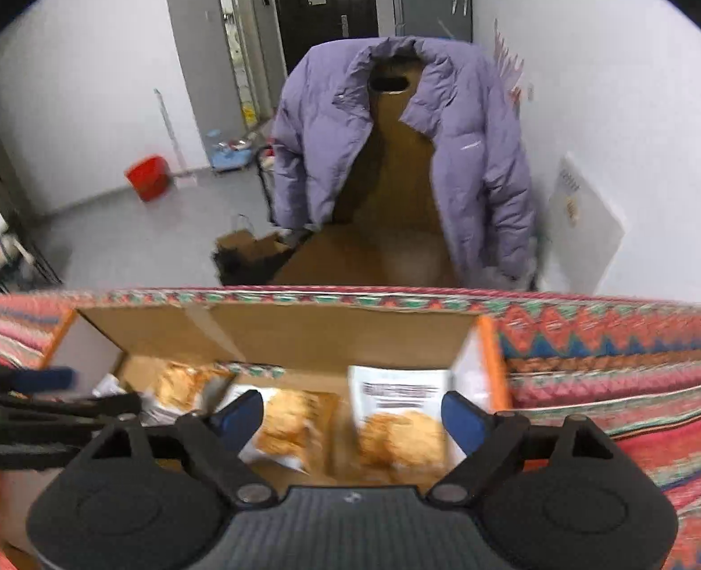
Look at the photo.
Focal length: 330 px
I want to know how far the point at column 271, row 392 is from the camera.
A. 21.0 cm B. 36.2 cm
A

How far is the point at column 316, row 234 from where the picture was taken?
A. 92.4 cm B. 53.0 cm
A

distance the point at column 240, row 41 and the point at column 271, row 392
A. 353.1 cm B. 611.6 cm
A

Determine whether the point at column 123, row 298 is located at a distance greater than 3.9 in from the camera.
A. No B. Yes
B

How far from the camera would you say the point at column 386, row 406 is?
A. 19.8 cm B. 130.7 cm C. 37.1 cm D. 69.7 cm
A

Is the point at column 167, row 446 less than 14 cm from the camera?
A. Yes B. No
A

